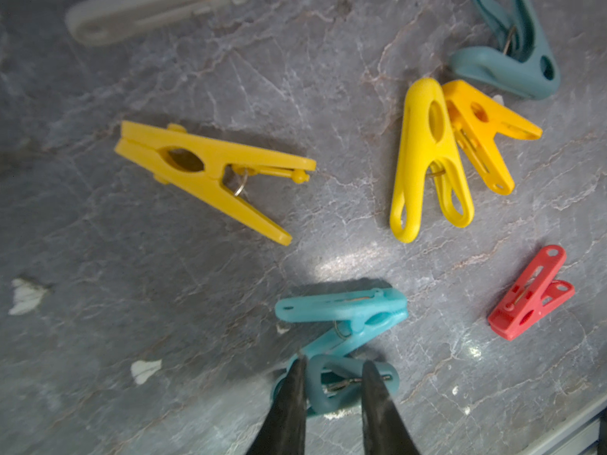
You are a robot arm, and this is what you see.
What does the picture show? Several colorful plastic clothespins lie on a gray, marble-patterned surface, with dark gripper fingers reaching in at the bottom.
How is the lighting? The light is fairly dim, with a soft glare near the middle of the surface.
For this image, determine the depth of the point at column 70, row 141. about 7.9 cm
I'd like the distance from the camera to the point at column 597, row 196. about 13.7 cm
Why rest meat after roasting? Resting lets the juices settle back into the meat so it stays moist when sliced.
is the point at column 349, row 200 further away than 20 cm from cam no
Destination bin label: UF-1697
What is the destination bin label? The destination bin label is UF-1697.
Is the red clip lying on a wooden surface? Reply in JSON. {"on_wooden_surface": false, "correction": "The red clip is on a gray, marble-patterned surface."}
